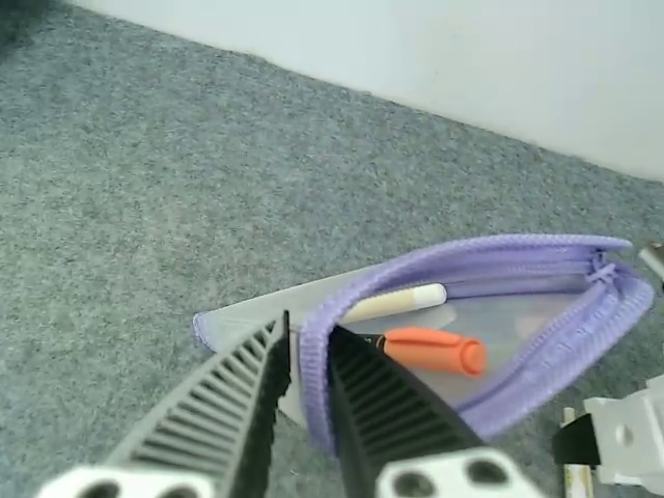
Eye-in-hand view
depth excess of the surface at column 43, row 257 over the surface at column 389, row 460: 22.1 cm.
the surface at column 11, row 48 distance to camera: 37.4 cm.
the surface at column 646, row 364 camera depth: 36.0 cm.
farther from camera (the surface at column 597, row 208 vs the surface at column 70, row 341): The surface at column 597, row 208.
the surface at column 445, row 162 z distance from camera: 41.6 cm.
range the surface at column 445, row 162 to the surface at column 70, row 341: 32.0 cm.
spatial distance the surface at column 597, row 208 to the surface at column 389, row 460: 42.6 cm.
